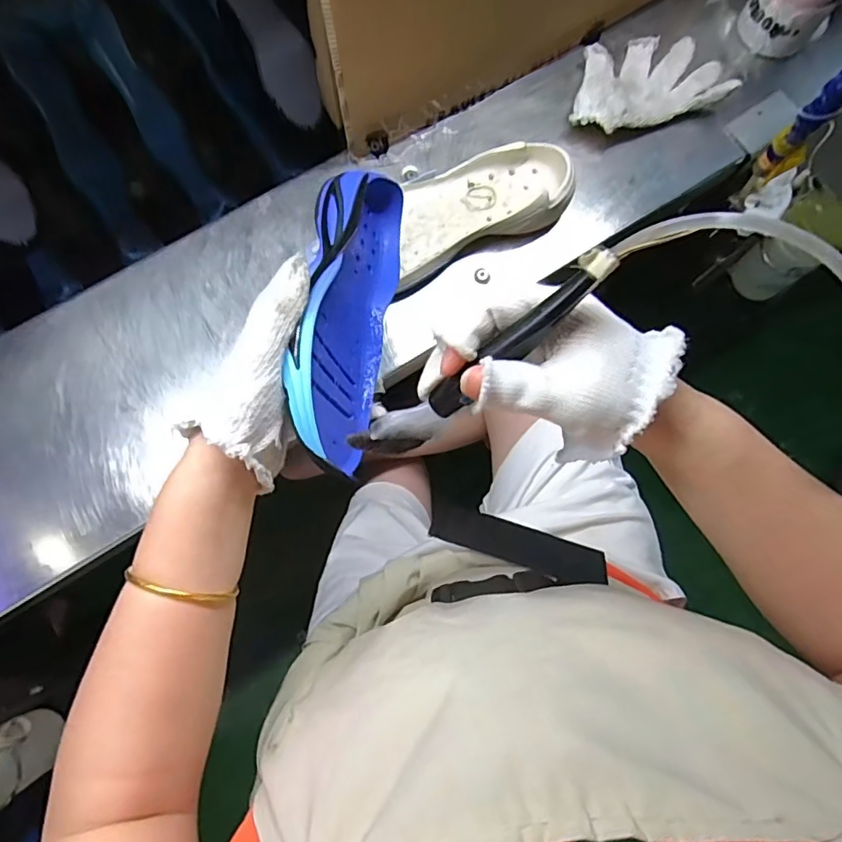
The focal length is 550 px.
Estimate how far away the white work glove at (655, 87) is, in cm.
61.0
